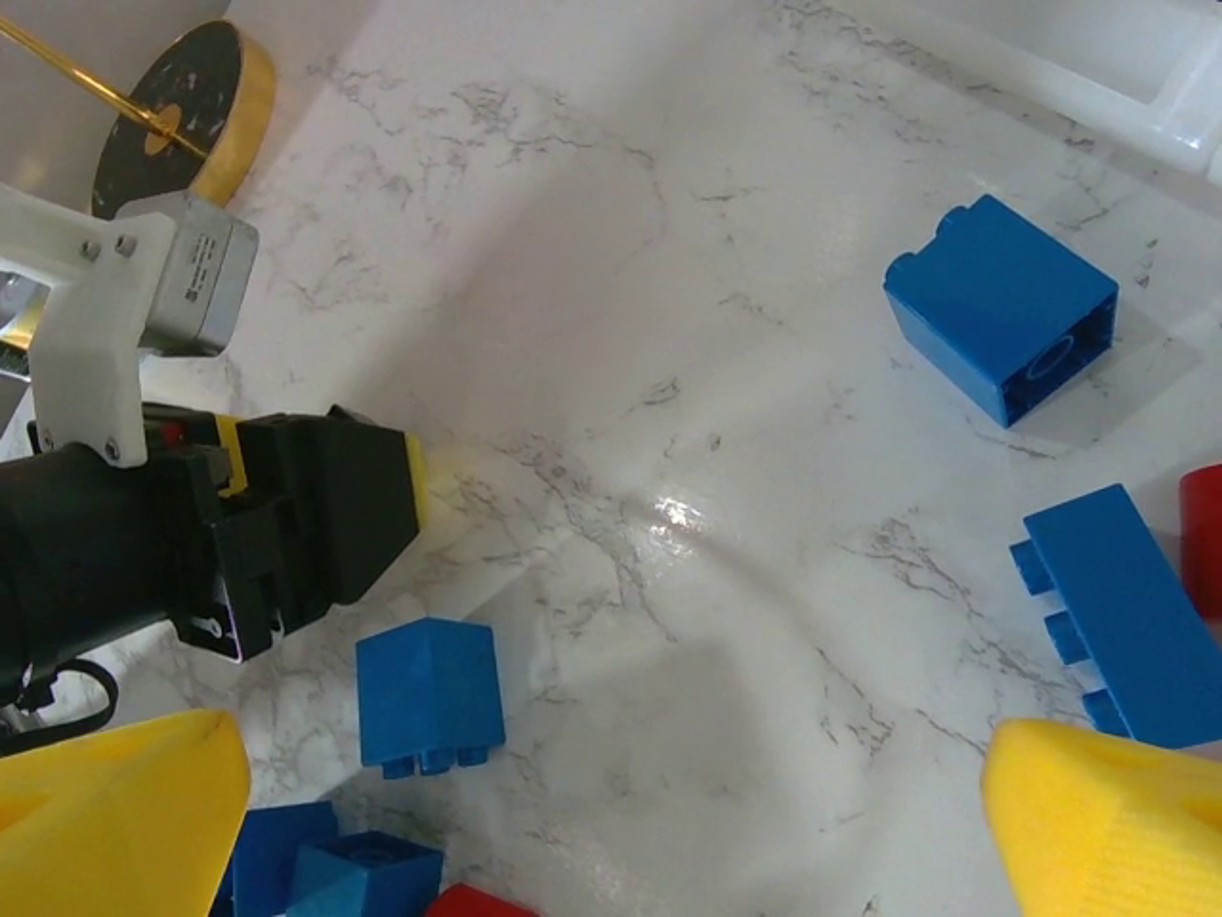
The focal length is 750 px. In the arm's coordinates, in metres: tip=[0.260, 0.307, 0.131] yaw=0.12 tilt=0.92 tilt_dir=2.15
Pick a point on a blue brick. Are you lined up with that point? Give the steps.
Blue brick: at (997, 308)
Where the gripper would land, going straight down: (850, 753)
Gap right in the image ≈ 0.052 m
Gap up in the image ≈ 0.093 m
Image right, in the arm's axes = (cos(yaw), sin(yaw)) = (cos(0.12), sin(0.12)) = (0.993, 0.120)
Image up, in the arm's axes = (-sin(yaw), cos(yaw)) = (-0.120, 0.993)
Move = gap right × image right + gap up × image up = 0.052 × (0.993, 0.120) + 0.093 × (-0.120, 0.993) = (0.040, 0.099) m
New position = tip + move = (0.260, 0.307) + (0.040, 0.099) = (0.300, 0.406) m
Distance to move = √(0.040² + 0.099²) = 0.107 m
Lined up (within 0.02 m)? 0.107 ≥ 0.02, so no
